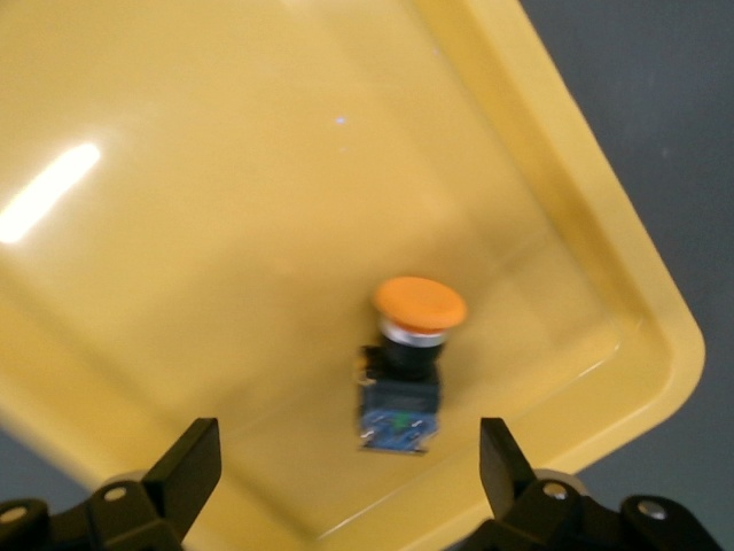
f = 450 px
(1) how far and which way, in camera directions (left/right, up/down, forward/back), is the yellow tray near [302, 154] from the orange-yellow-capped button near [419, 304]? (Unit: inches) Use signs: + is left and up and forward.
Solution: 2.0, 2.5, 0.1
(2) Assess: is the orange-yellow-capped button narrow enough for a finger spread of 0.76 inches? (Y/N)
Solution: N
